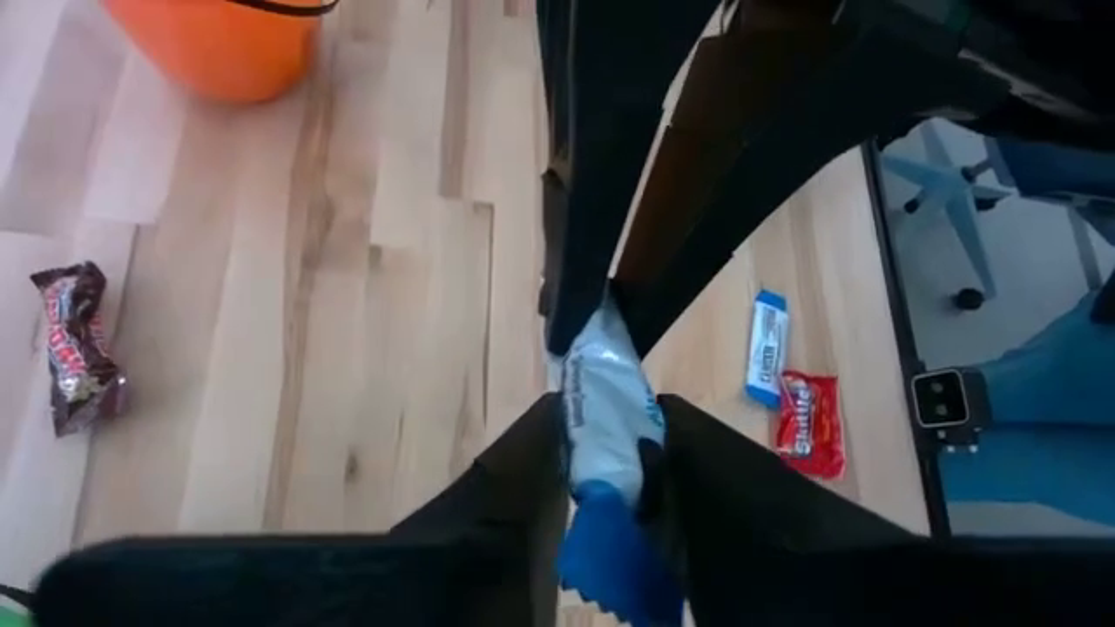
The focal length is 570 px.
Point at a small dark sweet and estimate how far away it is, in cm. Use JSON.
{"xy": [87, 375], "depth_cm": 30.9}
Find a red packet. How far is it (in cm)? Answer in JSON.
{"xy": [807, 441], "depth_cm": 42.9}
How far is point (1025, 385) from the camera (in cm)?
99.3
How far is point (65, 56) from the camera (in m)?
0.378
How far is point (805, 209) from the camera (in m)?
0.512
